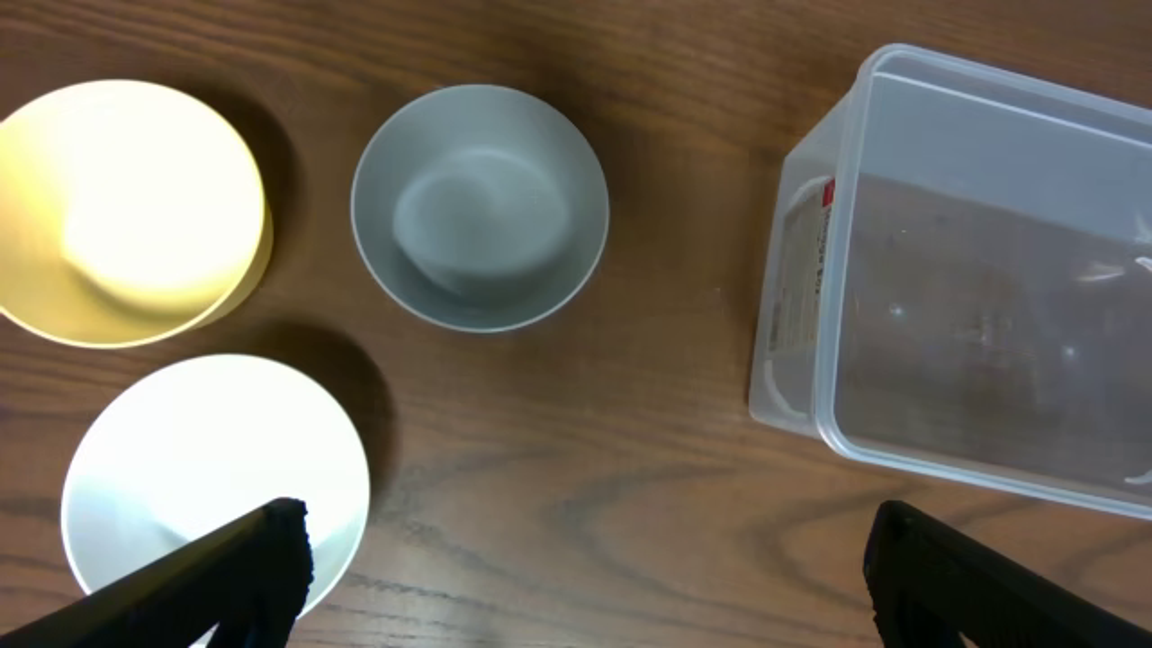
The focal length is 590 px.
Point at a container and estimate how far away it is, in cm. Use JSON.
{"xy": [954, 348], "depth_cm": 35.2}
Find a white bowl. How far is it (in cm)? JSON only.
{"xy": [225, 434], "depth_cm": 28.5}
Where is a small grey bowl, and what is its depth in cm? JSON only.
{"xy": [477, 186], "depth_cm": 32.0}
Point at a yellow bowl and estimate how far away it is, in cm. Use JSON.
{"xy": [134, 207], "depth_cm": 29.3}
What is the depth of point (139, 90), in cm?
25.9
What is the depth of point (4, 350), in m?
0.278
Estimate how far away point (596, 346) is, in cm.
32.1
